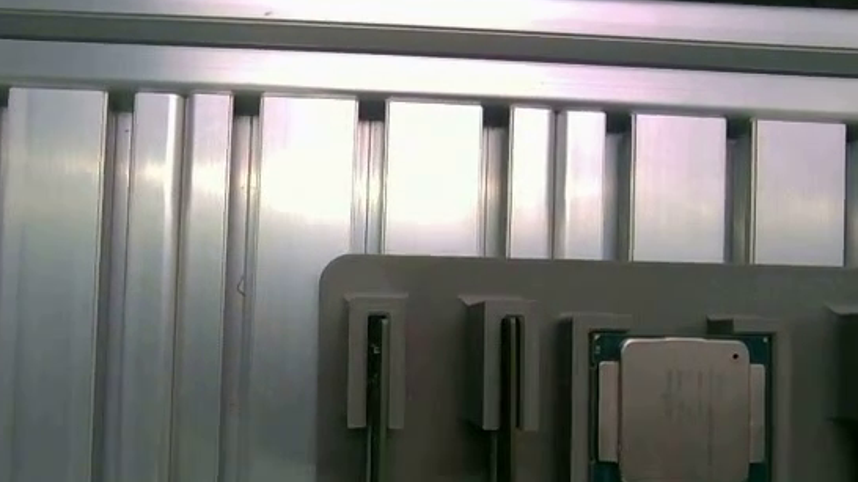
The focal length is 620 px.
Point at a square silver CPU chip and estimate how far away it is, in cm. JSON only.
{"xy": [685, 387], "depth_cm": 17.5}
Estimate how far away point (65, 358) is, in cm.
19.2
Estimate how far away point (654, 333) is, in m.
0.189
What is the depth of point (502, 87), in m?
0.199
